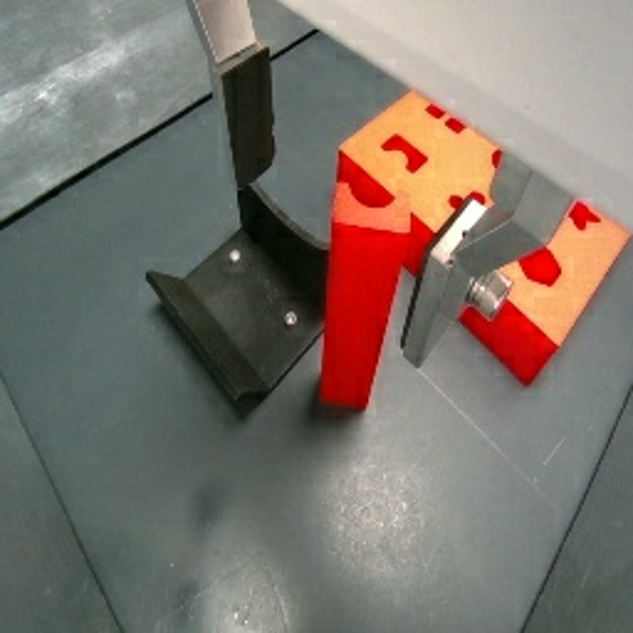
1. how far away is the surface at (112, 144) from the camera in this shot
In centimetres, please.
Around 43.0cm.
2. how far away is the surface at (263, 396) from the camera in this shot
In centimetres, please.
Around 30.8cm.
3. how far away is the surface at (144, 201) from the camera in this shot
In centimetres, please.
Around 40.6cm.
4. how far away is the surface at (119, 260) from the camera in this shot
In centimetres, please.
Around 37.0cm.
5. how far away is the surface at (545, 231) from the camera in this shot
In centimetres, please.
Around 8.8cm.
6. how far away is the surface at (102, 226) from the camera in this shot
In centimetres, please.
Around 38.9cm.
